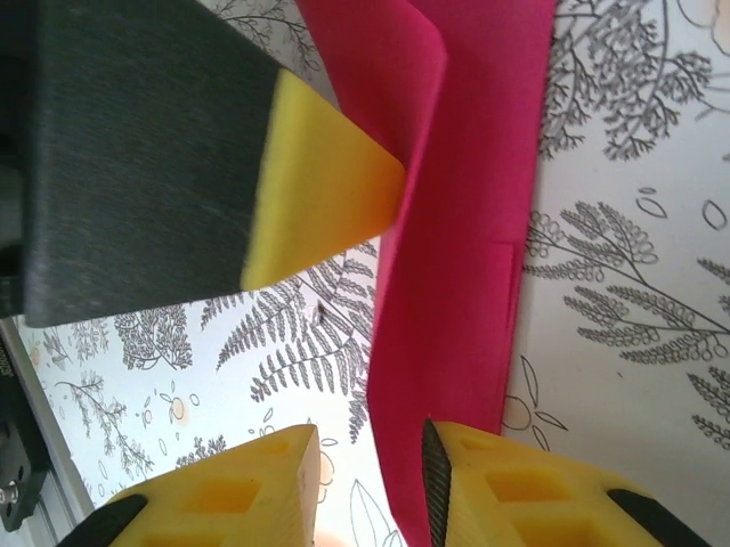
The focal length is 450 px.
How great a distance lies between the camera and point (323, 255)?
0.274 feet

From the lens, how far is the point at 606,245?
94mm

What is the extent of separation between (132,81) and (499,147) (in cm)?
7.8

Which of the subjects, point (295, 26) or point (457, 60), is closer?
point (457, 60)

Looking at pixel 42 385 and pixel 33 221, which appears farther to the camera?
pixel 42 385

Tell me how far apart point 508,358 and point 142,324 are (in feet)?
0.563

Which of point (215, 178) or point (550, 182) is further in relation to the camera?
point (550, 182)

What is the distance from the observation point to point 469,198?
10.8 centimetres

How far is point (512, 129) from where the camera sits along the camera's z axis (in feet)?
0.340

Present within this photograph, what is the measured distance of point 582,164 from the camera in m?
0.097

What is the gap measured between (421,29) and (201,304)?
128mm

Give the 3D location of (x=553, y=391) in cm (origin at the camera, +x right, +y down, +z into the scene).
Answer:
(4.2, 2.7, 10.0)

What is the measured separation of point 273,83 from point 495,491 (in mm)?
71

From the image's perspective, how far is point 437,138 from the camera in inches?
4.29

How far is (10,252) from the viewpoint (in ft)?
0.242

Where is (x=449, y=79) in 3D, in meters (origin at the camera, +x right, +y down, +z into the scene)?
(0.020, -0.047, 0.108)

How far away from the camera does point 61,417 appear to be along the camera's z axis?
0.857 ft
